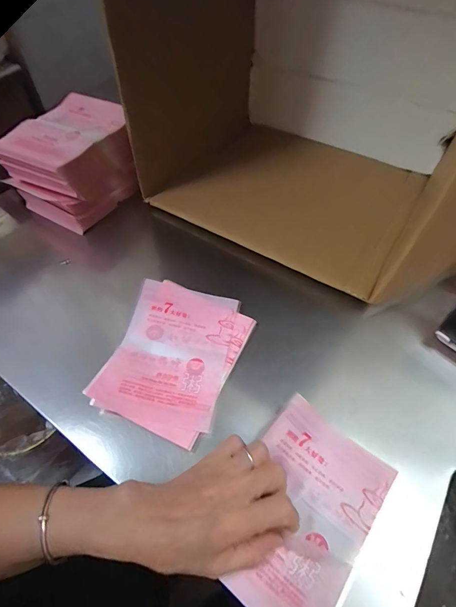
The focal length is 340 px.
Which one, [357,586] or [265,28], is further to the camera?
[265,28]

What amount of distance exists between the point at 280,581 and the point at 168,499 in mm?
113

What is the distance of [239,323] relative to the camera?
40.5cm

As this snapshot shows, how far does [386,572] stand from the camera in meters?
0.277

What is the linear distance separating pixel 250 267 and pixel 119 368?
0.226 metres

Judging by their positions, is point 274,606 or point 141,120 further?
point 141,120

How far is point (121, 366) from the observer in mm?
362

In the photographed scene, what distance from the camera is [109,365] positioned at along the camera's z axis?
35.9 cm

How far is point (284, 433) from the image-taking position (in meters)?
0.330

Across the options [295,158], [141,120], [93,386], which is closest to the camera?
[93,386]

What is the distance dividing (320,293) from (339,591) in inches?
12.15

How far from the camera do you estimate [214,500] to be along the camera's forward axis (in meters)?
0.261

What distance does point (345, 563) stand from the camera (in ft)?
0.896

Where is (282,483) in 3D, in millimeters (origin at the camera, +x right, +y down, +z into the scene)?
(46, 151, 284)

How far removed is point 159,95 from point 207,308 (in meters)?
0.252

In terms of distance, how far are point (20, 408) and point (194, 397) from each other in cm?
67.4

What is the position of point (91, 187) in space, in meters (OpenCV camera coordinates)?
(-0.193, -0.163, 0.477)

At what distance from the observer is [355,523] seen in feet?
0.959

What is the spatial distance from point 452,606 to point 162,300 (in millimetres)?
453

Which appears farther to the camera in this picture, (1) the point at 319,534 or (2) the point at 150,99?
(2) the point at 150,99

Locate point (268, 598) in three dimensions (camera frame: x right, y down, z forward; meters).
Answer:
(0.032, 0.231, 0.264)

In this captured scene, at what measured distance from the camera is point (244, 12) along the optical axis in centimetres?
49.9

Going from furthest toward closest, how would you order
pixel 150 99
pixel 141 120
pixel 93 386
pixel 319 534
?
1. pixel 141 120
2. pixel 150 99
3. pixel 93 386
4. pixel 319 534
